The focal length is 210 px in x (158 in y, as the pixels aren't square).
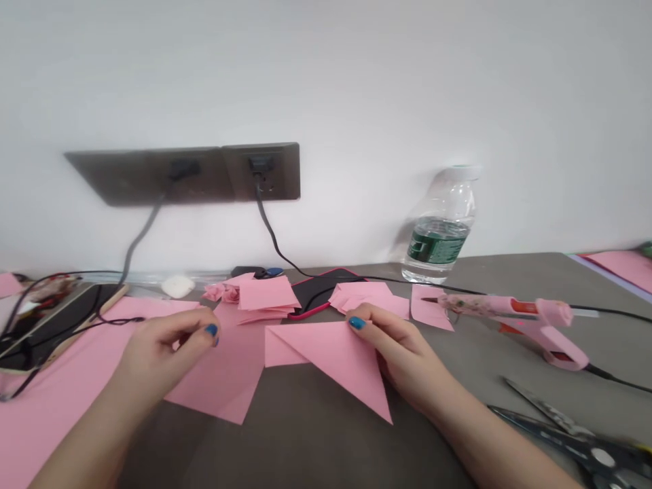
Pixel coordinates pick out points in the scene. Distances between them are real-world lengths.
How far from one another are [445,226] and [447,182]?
73 mm

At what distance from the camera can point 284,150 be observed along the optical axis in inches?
9.03

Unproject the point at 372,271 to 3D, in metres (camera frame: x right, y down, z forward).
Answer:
(0.079, 0.065, 0.399)

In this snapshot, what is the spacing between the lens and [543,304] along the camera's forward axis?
0.231m

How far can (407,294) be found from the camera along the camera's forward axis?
0.336m

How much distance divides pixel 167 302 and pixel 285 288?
0.615 ft

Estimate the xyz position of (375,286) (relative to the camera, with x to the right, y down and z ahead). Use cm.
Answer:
(7.3, 8.6, 34.3)

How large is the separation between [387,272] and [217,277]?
0.997 feet

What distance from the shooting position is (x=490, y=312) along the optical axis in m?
0.261

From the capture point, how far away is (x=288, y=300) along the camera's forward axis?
28.5cm

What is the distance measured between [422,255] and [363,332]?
18.4 centimetres

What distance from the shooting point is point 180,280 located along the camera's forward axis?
0.306 m

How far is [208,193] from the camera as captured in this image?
0.817ft

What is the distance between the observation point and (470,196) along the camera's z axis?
0.280m

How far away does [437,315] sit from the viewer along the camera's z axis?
0.303 m

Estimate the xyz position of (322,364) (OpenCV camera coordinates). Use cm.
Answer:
(-0.4, 13.8, 18.4)
